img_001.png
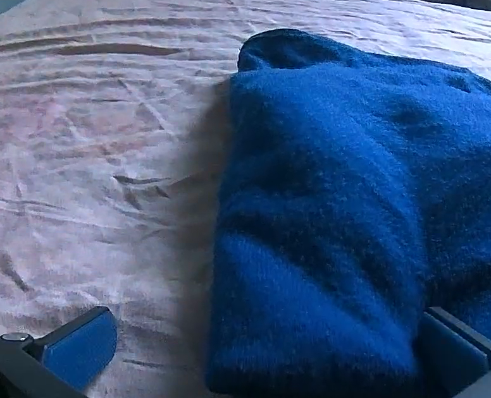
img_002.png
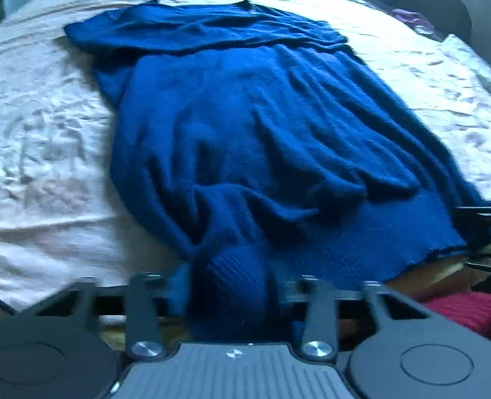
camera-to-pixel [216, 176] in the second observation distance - 0.188 m
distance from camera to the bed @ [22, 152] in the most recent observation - 0.172 m
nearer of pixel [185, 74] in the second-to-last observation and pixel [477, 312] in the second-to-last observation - Pixel [477, 312] in the second-to-last observation
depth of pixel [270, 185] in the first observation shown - 0.178 m
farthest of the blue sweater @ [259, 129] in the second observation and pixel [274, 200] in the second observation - The blue sweater @ [259, 129] in the second observation
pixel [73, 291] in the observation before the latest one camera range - 0.169 m
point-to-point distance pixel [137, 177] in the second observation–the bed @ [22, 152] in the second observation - 0.106 m
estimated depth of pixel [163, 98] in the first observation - 0.314 m
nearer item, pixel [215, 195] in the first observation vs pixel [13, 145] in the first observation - Pixel [215, 195] in the first observation
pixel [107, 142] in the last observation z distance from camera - 0.195 m
